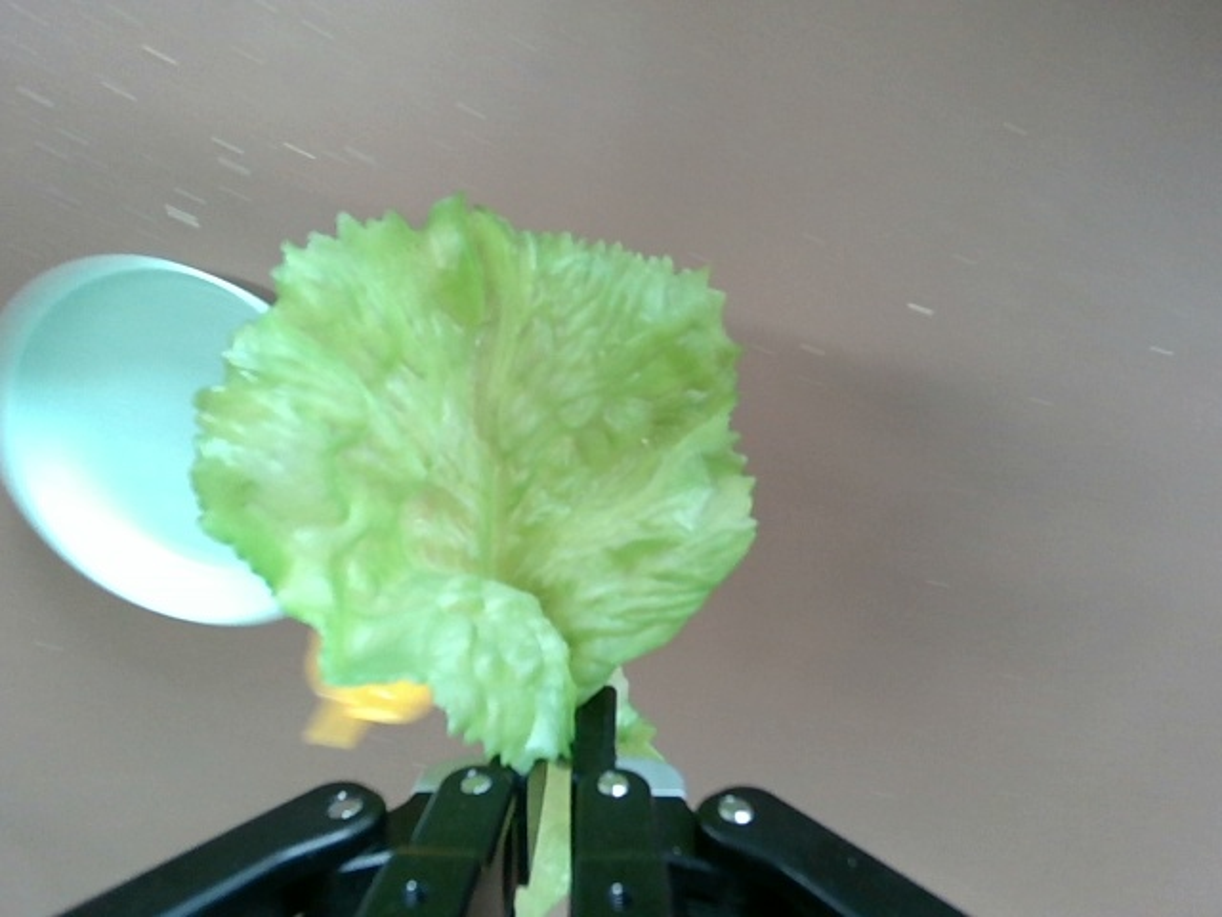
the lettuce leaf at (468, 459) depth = 5.7 inches.
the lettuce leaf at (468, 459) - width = 4.2 inches.
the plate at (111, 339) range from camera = 14.9 inches.
